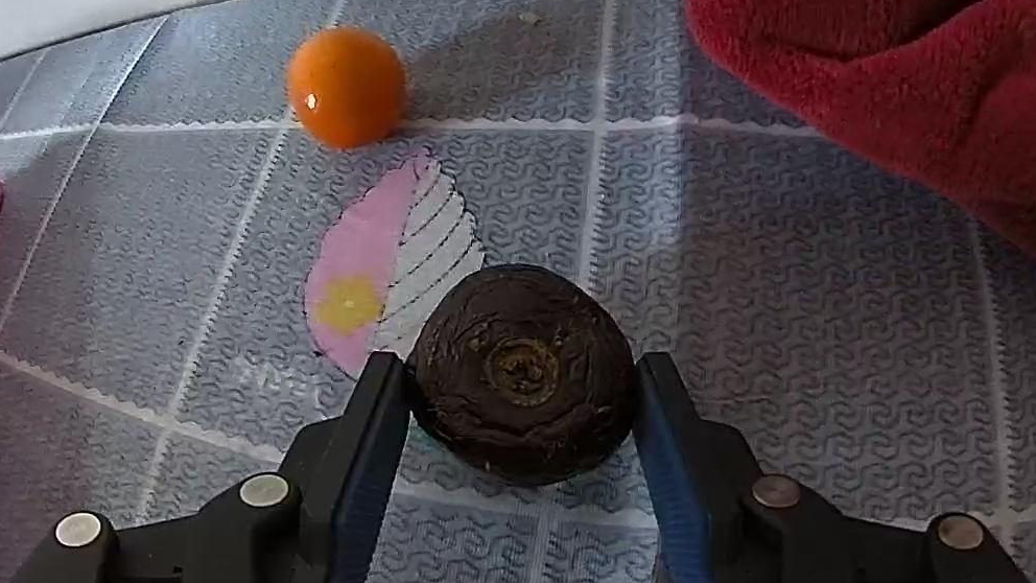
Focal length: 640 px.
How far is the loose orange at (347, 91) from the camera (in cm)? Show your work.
Physical size ≈ 3.6 cm
Opposite edges: (347, 26), (347, 149)
Size in the image = 149 - 26 = 123 px
Distance from the camera = focal length · physical size / size in the image = 640 · 3.6 / 123 = 18.7 cm
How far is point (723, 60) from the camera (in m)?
0.137
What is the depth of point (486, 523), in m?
0.123
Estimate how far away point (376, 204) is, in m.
0.178
